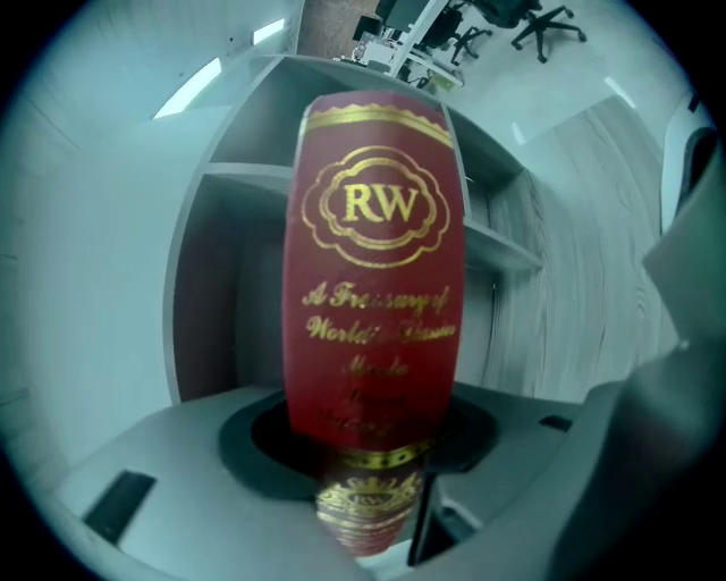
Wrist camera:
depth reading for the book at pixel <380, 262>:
5 centimetres
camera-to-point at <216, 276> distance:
15 centimetres
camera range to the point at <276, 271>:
23 centimetres
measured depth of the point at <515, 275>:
32 centimetres
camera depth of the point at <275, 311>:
23 centimetres
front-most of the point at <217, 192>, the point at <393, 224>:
the point at <393, 224>
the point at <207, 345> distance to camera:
13 centimetres
